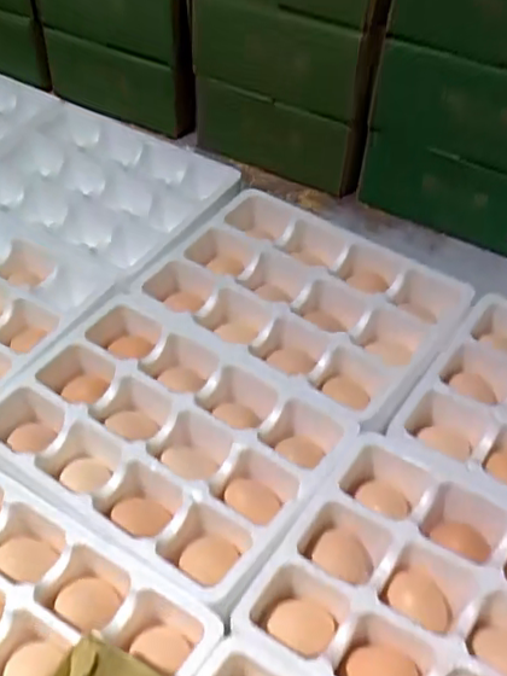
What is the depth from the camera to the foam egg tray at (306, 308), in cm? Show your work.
Opposite edges: (200, 228), (428, 366)
Real span across the line of sight ≈ 23.5 cm
Apparent span = sqrt((428 - 200)^2 + (366 - 228)^2) = 267 px
Focal length ≈ 740 px
Distance from the camera = focal length * real span / apparent span = 740 * 23.5 / 267 = 65.1 cm
